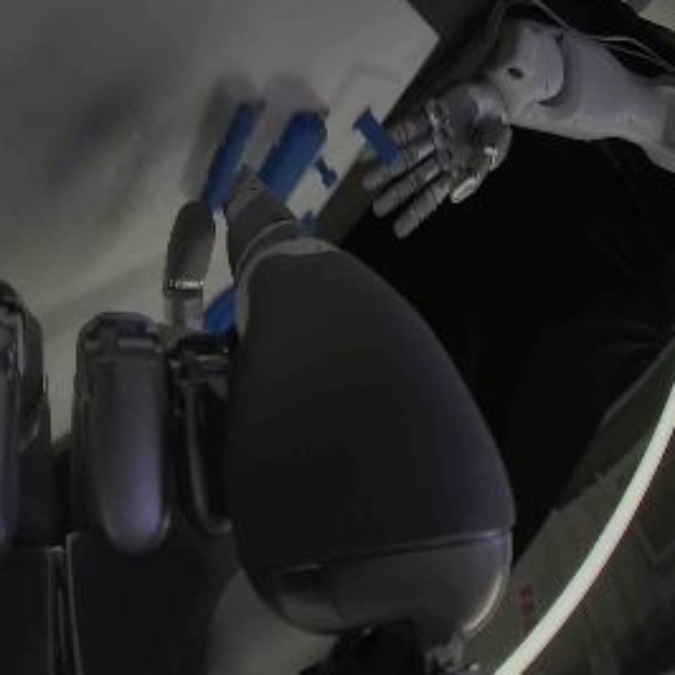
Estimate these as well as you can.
quick check: the point at (1, 105) or the point at (336, 36) closer to cam?
That would be the point at (1, 105).
quick check: the point at (69, 148) or the point at (57, 49) closer to cam?
That would be the point at (57, 49).
quick check: the point at (506, 100) or the point at (107, 67) closer to cam?
That would be the point at (107, 67).
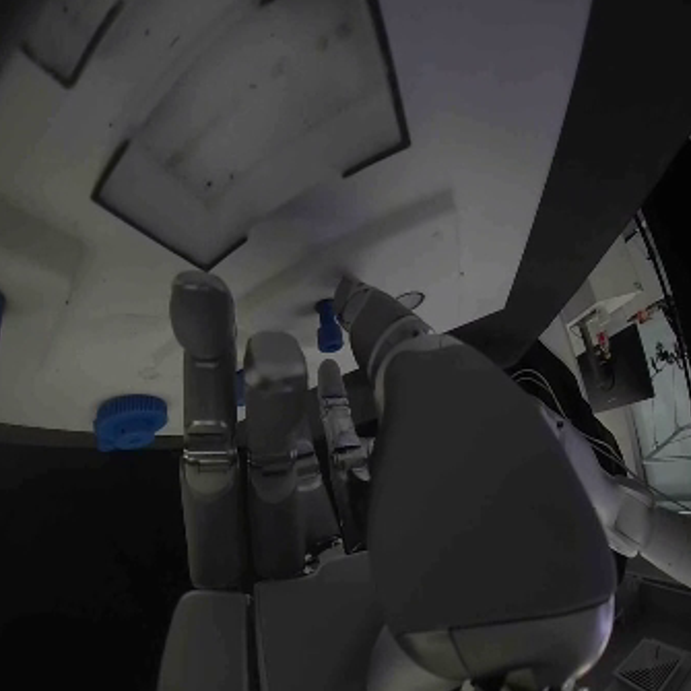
quick check: the point at (479, 302) or the point at (555, 120) closer to cam?
That would be the point at (555, 120).
quick check: the point at (599, 335) or the point at (287, 232) closer to cam?
That would be the point at (287, 232).
quick check: the point at (473, 238) or the point at (341, 201) closer to cam?
That would be the point at (341, 201).
